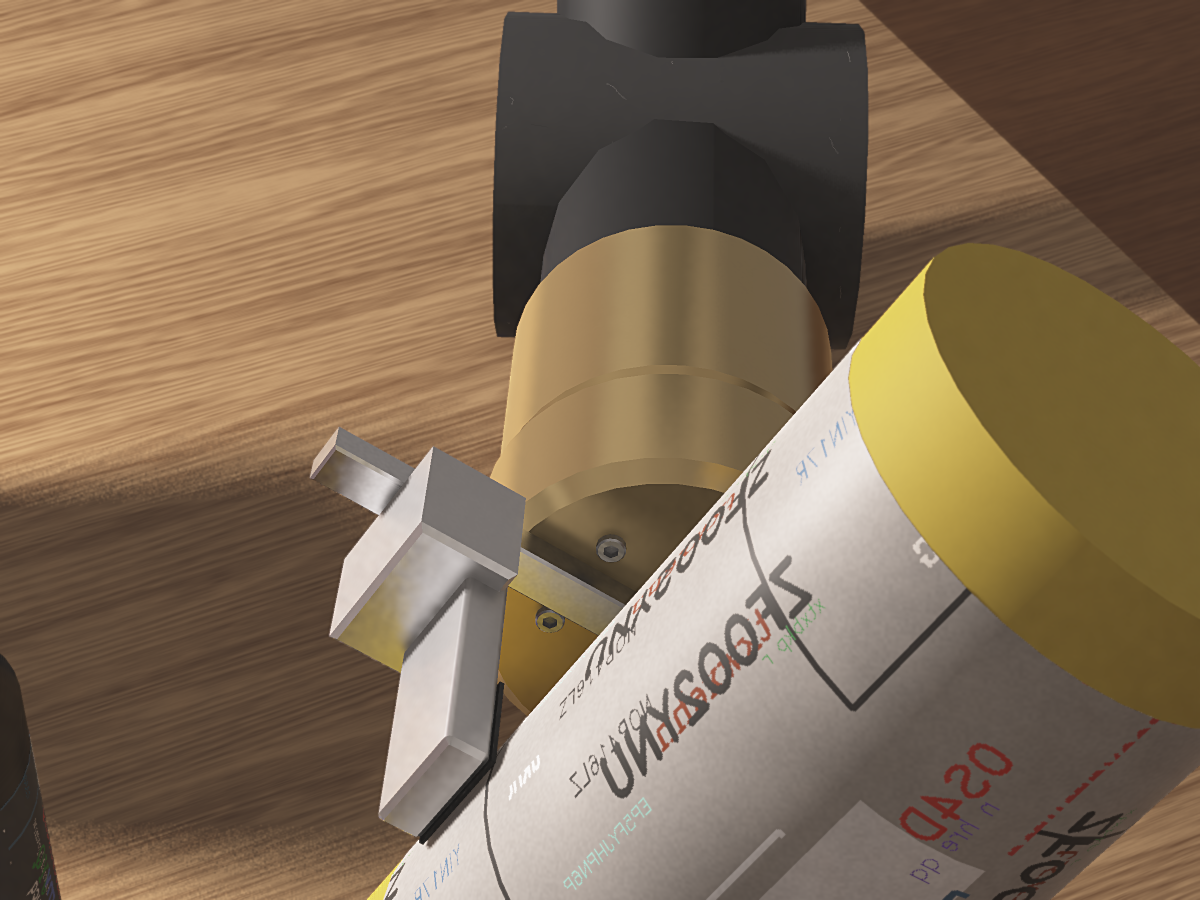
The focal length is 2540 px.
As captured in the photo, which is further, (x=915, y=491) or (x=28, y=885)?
(x=28, y=885)

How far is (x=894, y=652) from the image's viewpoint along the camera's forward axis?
0.304m

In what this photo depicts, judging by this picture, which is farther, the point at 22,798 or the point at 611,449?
the point at 22,798

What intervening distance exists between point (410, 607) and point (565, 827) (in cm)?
6.5

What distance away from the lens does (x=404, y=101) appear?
3.196ft

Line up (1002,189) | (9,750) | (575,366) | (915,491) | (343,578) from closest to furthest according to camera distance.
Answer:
(915,491) < (343,578) < (575,366) < (9,750) < (1002,189)

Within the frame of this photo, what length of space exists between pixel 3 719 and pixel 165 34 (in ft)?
1.572

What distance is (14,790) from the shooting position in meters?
0.594

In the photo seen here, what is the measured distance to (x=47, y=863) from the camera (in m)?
0.625

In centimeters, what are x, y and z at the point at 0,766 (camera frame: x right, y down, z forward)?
(-13.8, 7.3, 58.4)

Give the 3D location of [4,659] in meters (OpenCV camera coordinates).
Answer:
(-0.141, 0.050, 0.602)

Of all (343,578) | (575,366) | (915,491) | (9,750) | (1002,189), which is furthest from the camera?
(1002,189)

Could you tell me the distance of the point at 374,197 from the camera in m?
0.928

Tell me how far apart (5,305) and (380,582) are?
52.0cm

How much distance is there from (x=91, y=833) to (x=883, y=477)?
44.8 cm

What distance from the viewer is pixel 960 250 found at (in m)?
0.328

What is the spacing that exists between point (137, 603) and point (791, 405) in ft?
1.227

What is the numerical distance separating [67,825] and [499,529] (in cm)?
35.0

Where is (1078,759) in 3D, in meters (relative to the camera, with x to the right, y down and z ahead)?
(0.057, 0.037, 0.306)

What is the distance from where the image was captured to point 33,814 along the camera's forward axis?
608 mm

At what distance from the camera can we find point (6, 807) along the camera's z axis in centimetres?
59.2

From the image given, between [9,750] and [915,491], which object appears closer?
[915,491]

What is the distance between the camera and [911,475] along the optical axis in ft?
0.989
